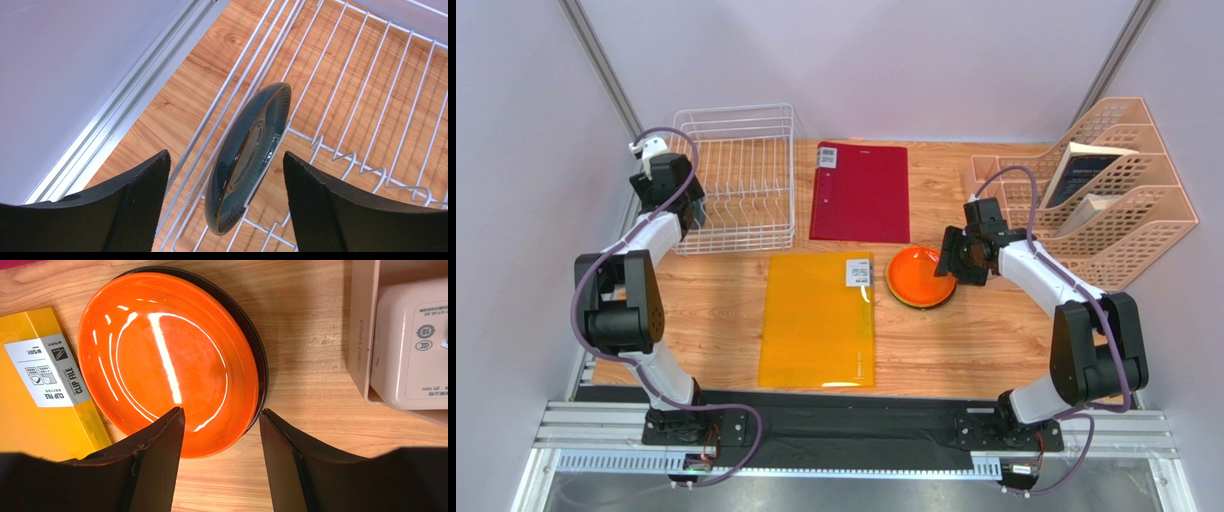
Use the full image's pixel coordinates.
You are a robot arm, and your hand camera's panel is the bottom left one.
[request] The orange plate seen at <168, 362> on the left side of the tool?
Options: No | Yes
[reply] Yes
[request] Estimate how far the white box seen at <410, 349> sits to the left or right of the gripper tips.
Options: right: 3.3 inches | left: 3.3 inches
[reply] right: 3.3 inches
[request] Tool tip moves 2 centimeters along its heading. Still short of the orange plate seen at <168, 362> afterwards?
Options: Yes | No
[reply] Yes
